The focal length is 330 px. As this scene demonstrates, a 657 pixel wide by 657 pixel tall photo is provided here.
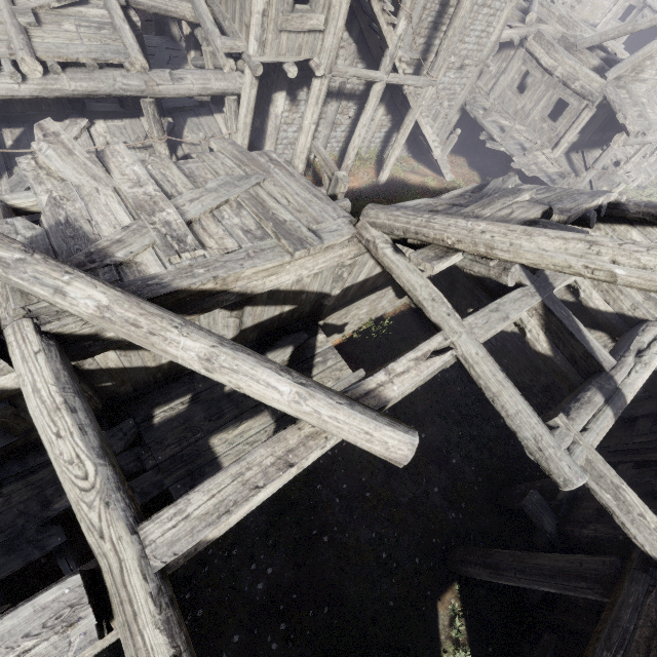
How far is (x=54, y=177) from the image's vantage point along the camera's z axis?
4.77 m

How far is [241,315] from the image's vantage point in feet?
18.4

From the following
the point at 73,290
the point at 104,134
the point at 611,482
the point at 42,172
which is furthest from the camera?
the point at 104,134

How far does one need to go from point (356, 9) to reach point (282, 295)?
441 inches

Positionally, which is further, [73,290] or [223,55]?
[223,55]

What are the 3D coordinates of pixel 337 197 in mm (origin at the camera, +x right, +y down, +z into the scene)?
(209, -3135, 7867)

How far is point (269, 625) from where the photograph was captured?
6.91m

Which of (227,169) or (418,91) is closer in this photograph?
(227,169)

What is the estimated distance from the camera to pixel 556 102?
16047 millimetres

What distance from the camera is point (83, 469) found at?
2766 millimetres

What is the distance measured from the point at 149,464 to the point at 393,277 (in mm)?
5161

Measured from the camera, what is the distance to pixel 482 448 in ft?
33.2

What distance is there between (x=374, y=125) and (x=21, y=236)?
15.4m

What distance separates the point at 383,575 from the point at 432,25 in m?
18.6

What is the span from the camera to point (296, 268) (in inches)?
206

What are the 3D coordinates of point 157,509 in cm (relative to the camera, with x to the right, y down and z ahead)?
(-385, 408, 739)

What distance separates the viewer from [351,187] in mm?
15133

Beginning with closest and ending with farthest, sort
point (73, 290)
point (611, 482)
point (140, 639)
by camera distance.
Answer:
1. point (140, 639)
2. point (73, 290)
3. point (611, 482)

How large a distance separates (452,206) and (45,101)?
11.9m

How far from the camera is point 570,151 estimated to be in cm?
1750

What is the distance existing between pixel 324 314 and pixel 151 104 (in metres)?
7.61

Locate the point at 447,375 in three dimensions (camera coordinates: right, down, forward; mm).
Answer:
(4066, 1602, 11266)

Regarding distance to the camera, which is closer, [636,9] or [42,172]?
[42,172]
